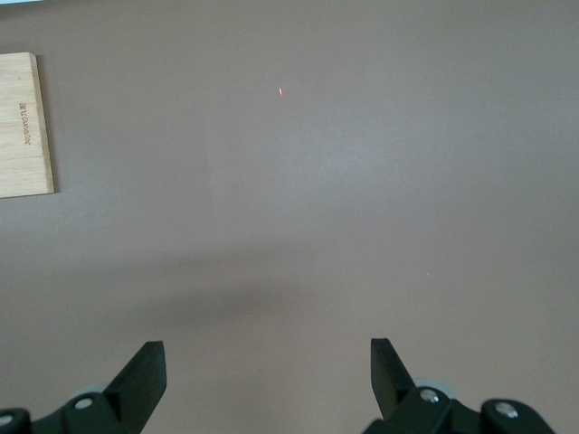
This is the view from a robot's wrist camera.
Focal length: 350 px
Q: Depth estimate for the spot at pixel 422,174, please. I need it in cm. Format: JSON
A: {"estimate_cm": 60.7}
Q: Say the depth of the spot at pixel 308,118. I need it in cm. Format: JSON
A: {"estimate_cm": 60.5}
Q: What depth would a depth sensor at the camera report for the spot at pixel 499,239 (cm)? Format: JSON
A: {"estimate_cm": 61.1}
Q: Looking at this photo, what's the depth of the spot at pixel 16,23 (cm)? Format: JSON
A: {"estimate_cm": 60.2}
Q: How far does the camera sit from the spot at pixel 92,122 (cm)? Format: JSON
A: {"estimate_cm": 60.8}
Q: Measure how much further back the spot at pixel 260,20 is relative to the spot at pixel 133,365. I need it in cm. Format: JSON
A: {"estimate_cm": 47.1}
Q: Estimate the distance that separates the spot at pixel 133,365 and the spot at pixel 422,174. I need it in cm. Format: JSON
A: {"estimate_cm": 57.5}
